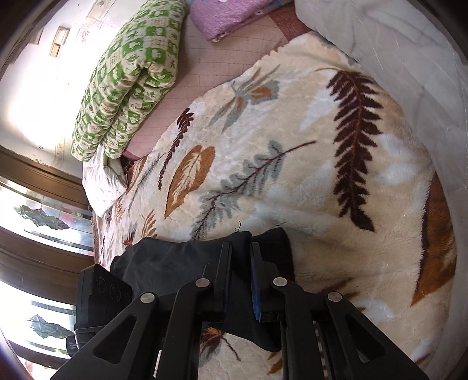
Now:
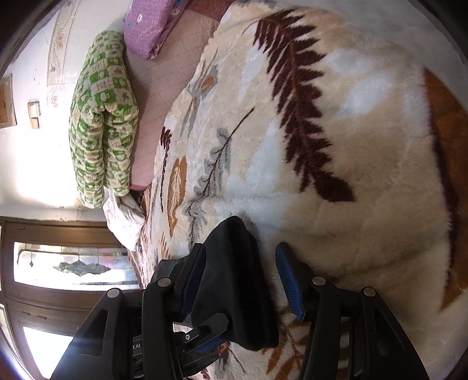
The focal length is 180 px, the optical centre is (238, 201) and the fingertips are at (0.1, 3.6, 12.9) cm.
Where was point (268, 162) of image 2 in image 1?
[318, 188]
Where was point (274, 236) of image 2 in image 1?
[310, 243]
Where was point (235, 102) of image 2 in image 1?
[297, 127]
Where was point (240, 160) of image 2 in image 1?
[291, 176]
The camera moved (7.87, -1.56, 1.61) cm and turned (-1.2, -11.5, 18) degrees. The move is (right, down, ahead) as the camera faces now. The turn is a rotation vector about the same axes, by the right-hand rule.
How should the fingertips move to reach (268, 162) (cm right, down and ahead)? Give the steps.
Match in image 1: (318, 188)
Lens distortion: too large to triangulate
Estimated depth: about 12.8 cm
Right of the camera = (x - centre x) * depth / focal length = (268 - 238) * 12.8 / 180 = 2.1 cm
Down from the camera = (y - centre y) * depth / focal length = (162 - 201) * 12.8 / 180 = -2.8 cm
Offset = (right, down, depth) - fingertips = (2.1, -2.8, 12.8) - (0.1, 3.6, 12.9) = (2.0, -6.4, -0.1) cm
Is that point where the fingertips would close? no
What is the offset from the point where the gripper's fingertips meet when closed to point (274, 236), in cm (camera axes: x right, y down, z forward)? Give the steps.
Match in image 1: (310, 243)
Lens distortion: too large to triangulate
Estimated depth: about 12.0 cm
Right of the camera = (x - centre x) * depth / focal length = (274 - 238) * 12.0 / 180 = 2.4 cm
Down from the camera = (y - centre y) * depth / focal length = (236 - 201) * 12.0 / 180 = 2.3 cm
Offset = (right, down, depth) - fingertips = (2.4, 2.3, 12.0) - (0.1, 3.6, 12.9) = (2.3, -1.3, -0.9) cm
Is that point where the fingertips would close? maybe
